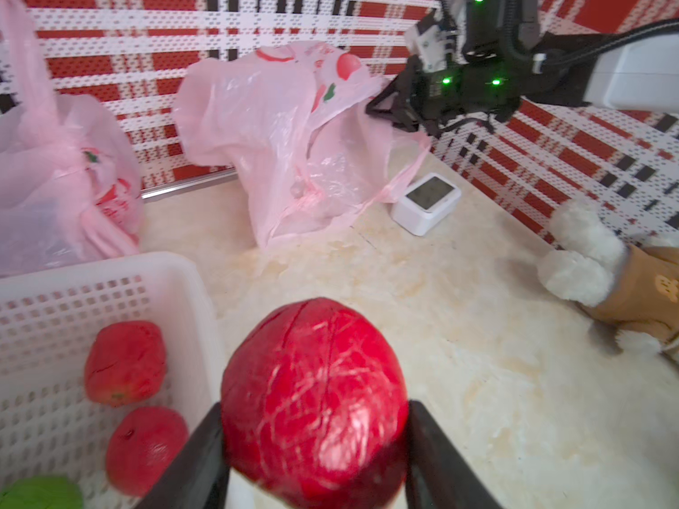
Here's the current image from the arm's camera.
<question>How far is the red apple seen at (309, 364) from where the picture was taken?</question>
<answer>7.7 cm</answer>
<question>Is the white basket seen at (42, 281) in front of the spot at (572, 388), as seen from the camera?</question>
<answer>yes</answer>
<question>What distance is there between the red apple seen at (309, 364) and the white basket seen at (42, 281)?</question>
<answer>29.5 cm</answer>
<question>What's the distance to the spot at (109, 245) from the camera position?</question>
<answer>29.7 cm</answer>
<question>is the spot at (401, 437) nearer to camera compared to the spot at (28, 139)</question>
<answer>yes</answer>
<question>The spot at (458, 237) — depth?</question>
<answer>59.4 cm</answer>
